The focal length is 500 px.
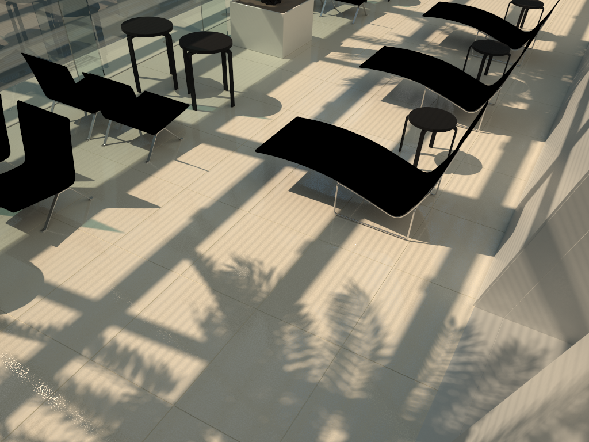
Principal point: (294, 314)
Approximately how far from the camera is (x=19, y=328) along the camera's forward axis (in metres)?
4.10

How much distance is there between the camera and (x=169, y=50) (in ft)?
22.3

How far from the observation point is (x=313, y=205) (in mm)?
5414

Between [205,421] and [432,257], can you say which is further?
[432,257]

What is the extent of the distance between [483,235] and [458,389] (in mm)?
2038

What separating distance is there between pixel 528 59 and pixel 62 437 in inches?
358

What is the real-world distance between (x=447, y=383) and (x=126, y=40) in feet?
22.3

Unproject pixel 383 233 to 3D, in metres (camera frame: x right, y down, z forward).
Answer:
(0.92, -0.83, 5.14)

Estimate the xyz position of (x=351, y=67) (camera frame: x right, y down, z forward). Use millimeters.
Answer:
(911, -3934, 7982)

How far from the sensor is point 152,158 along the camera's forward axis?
5.93 meters

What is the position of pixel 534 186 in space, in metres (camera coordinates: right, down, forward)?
(2.46, -1.30, 5.13)

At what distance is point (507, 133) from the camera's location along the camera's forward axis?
6.68m

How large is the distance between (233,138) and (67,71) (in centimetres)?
196

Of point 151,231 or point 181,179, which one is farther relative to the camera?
point 181,179

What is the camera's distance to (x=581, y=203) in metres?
3.45

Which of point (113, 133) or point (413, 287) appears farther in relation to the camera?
point (113, 133)

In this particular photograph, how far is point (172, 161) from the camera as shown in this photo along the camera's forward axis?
19.4ft

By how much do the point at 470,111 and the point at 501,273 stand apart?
342 cm

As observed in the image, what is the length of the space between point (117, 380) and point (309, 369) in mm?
1464

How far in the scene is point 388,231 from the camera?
5.12 m

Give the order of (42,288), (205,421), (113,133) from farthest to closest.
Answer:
(113,133) > (42,288) > (205,421)

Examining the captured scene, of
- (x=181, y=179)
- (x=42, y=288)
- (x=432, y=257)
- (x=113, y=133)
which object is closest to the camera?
(x=42, y=288)

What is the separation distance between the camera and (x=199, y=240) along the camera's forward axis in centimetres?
495
